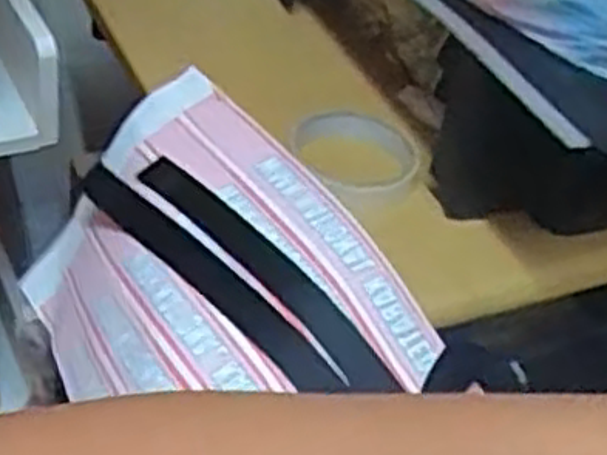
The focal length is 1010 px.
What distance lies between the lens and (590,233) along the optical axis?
2.230ft

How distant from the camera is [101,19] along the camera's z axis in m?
0.934

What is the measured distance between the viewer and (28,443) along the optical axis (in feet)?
1.006

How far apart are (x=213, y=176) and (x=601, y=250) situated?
26.0 centimetres

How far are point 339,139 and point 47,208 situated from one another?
1.512 ft

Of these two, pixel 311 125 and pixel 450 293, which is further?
pixel 311 125

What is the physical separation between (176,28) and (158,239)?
0.345 meters

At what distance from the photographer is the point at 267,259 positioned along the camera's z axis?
62.7cm

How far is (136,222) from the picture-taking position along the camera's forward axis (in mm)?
672

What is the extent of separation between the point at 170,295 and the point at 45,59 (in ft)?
0.589

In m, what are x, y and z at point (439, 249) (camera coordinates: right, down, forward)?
(0.089, 0.013, 0.667)

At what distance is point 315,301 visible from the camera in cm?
61.6

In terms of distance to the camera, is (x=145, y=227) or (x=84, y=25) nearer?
(x=145, y=227)

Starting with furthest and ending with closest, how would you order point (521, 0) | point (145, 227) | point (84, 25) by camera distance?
point (84, 25) > point (145, 227) > point (521, 0)

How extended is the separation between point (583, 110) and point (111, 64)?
0.510m

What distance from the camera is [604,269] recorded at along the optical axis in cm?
66.6

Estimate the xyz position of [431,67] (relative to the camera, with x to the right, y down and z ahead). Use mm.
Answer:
(99, -124, 774)

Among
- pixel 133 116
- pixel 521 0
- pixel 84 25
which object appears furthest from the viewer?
pixel 84 25

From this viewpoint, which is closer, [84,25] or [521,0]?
[521,0]

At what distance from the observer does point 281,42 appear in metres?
0.872

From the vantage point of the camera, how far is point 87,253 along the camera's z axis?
28.39 inches

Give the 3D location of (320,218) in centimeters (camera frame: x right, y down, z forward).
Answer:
(1.0, -0.6, 62.3)

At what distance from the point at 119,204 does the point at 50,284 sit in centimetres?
9.9
